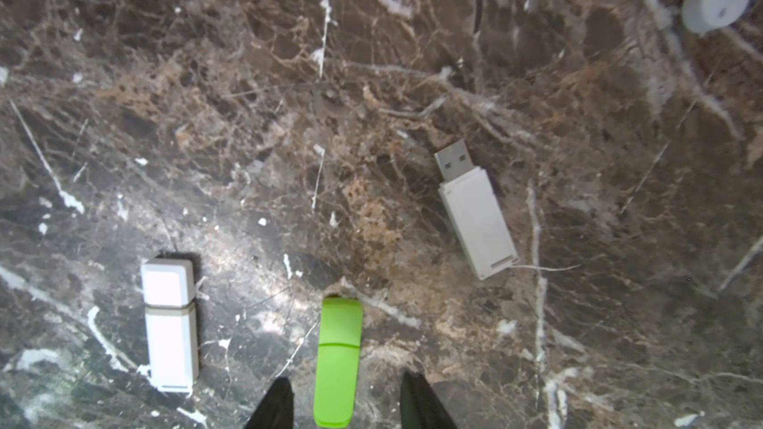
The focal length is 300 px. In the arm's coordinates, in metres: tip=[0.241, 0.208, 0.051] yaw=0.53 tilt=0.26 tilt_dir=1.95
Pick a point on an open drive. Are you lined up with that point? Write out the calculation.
Open drive: pixel (476, 218)
Spot straight below the gripper: (346, 330)
Offset right in the picture ~ 0.052 m
Offset up in the picture ~ 0.045 m
Picture right, in the arm's axes = (cos(yaw), sin(yaw)) = (cos(0.53), sin(0.53)) = (0.863, 0.506)
Picture up, in the arm's axes = (-sin(yaw), cos(yaw)) = (-0.506, 0.863)
Move = offset right * picture right + offset up * picture up = 0.052 * (0.863, 0.506) + 0.045 * (-0.506, 0.863) = (0.022, 0.065) m
Target = tip + move = (0.241, 0.208) + (0.022, 0.065) = (0.263, 0.273) m
Length of the move = sqrt(0.022**2 + 0.065**2) = 0.069 m
Lined up (within 0.02 m)? 0.069 >= 0.02, so no
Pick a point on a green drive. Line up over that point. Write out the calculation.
Green drive: pixel (338, 362)
Spot straight below the gripper: (346, 330)
Offset right in the picture ~ -0.004 m
Offset up in the picture ~ -0.015 m
Picture right, in the arm's axes = (cos(yaw), sin(yaw)) = (cos(0.53), sin(0.53)) = (0.863, 0.506)
Picture up, in the arm's axes = (-sin(yaw), cos(yaw)) = (-0.506, 0.863)
Move = offset right * picture right + offset up * picture up = -0.004 * (0.863, 0.506) + (-0.015) * (-0.506, 0.863) = (0.004, -0.015) m
Target = tip + move = (0.241, 0.208) + (0.004, -0.015) = (0.245, 0.193) m
Length of the move = sqrt(0.004**2 + (-0.015)**2) = 0.016 m
Already lined up (within 0.02 m)? 0.016 < 0.02, so yes
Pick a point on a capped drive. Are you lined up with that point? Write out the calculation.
Capped drive: pixel (169, 326)
Spot straight below the gripper: (346, 330)
Offset right in the picture ~ -0.074 m
Offset up in the picture ~ 0.002 m
Picture right, in the arm's axes = (cos(yaw), sin(yaw)) = (cos(0.53), sin(0.53)) = (0.863, 0.506)
Picture up, in the arm's axes = (-sin(yaw), cos(yaw)) = (-0.506, 0.863)
Move = offset right * picture right + offset up * picture up = -0.074 * (0.863, 0.506) + 0.002 * (-0.506, 0.863) = (-0.065, -0.036) m
Target = tip + move = (0.241, 0.208) + (-0.065, -0.036) = (0.176, 0.172) m
Length of the move = sqrt((-0.065)**2 + (-0.036)**2) = 0.074 m
Lined up (within 0.02 m)? 0.074 >= 0.02, so no
